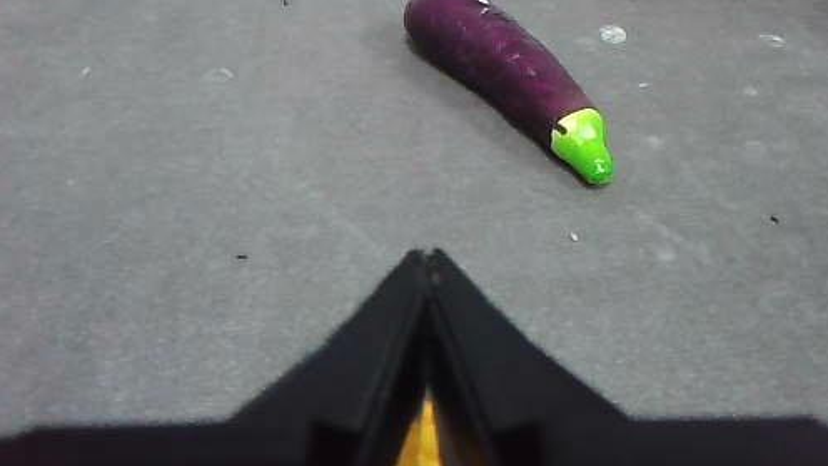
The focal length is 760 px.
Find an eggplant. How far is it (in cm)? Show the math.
Position in the image: (458, 29)
Edge pixels: (496, 107), (542, 46)
Apparent size = √((542 - 496)² + (107 - 46)²) = 76 px
Physical size ≈ 3.9 cm
Depth = focal length × physical size / apparent size = 760 × 3.9 / 76 = 39.0 cm
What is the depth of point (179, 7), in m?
0.496
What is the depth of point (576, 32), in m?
0.462
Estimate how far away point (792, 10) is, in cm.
48.2
